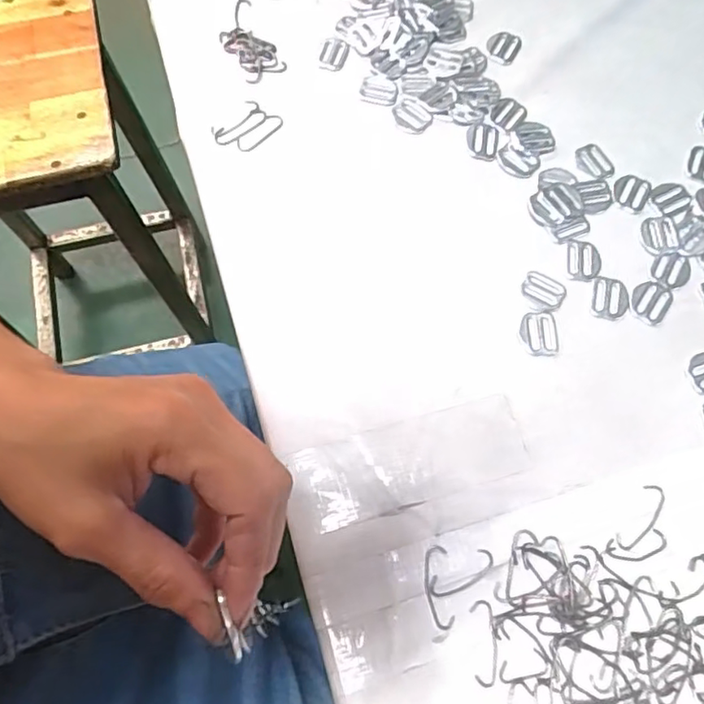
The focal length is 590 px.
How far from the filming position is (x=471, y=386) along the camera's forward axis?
0.348 metres

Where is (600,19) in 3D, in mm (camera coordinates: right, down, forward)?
(198, -265, 469)

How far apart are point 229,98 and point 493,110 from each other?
18.8 centimetres

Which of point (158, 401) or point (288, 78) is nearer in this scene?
point (158, 401)

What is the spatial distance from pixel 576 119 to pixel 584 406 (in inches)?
8.54

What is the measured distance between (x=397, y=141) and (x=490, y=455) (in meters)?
0.230

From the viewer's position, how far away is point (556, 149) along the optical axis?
16.31 inches

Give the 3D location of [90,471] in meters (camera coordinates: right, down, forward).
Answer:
(-0.084, 0.038, 0.189)

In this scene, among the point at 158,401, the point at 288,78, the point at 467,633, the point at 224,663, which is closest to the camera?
the point at 158,401

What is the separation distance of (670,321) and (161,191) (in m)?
0.971

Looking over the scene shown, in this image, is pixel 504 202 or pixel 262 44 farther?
pixel 262 44

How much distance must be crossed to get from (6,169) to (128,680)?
1.661ft

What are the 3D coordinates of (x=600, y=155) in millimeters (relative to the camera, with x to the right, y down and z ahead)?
(176, -139, 416)

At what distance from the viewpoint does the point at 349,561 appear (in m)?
0.311

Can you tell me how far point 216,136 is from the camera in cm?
40.7

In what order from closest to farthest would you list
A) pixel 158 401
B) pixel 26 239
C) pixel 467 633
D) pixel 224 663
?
pixel 158 401, pixel 467 633, pixel 224 663, pixel 26 239

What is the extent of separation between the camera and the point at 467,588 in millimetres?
308

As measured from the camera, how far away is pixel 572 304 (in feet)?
1.217

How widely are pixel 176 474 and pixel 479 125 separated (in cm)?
34.0

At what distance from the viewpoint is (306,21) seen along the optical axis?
0.451m

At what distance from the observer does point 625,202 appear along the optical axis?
40.0cm

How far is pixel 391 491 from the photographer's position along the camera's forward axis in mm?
325

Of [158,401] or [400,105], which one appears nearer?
[158,401]
